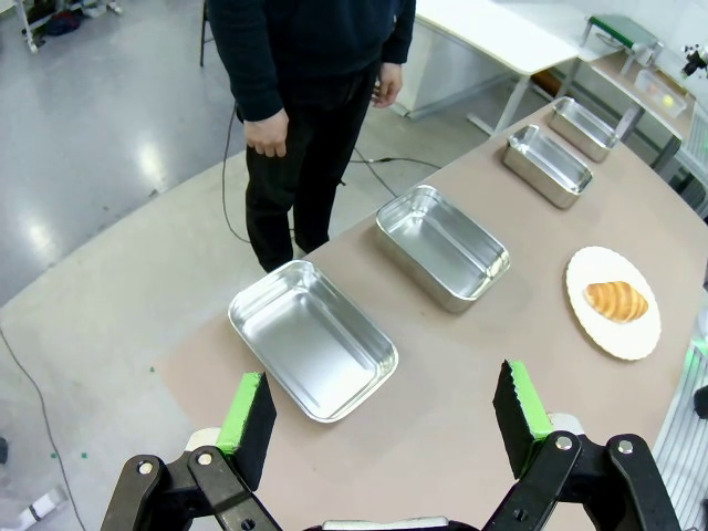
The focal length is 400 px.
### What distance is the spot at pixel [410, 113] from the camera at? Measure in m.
2.22

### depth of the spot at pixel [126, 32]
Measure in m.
2.61

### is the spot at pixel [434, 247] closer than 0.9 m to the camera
Yes

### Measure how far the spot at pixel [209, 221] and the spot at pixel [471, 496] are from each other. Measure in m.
1.54

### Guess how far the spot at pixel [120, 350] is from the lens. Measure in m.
1.30

